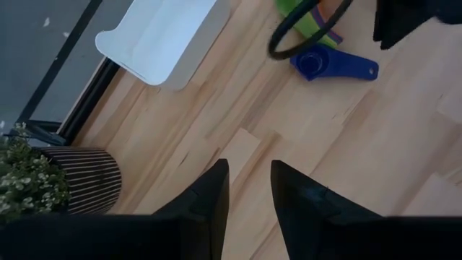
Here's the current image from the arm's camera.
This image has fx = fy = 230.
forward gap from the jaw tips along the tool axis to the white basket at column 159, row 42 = 35.2 cm
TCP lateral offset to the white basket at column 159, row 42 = Left by 14.2 cm
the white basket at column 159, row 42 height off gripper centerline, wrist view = Up by 6.4 cm
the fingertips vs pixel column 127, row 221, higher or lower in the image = Higher
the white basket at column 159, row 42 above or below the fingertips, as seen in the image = Above
